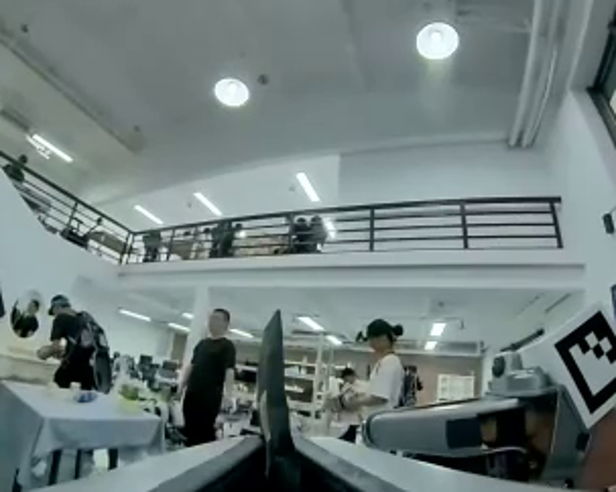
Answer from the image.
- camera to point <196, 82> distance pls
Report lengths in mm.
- I'd estimate 5965 mm.
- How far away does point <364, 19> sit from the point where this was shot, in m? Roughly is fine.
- Roughly 4.72 m from the viewpoint.
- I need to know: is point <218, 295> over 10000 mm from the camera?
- Nope.
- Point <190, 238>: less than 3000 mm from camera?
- Nope.
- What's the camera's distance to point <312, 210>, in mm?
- Somewhere near 5925 mm.
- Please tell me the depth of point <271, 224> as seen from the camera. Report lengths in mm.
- 6168 mm.
